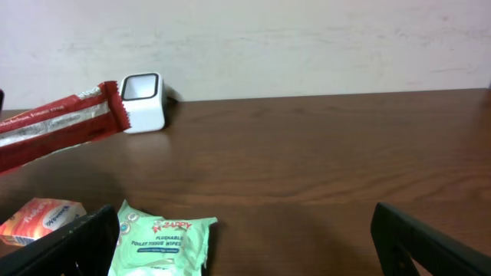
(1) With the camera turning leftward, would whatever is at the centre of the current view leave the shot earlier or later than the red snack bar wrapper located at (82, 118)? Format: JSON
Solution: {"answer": "earlier"}
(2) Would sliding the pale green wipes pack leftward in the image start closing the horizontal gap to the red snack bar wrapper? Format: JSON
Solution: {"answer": "yes"}
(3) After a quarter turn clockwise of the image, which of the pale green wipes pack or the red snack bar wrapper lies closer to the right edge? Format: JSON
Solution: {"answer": "the red snack bar wrapper"}
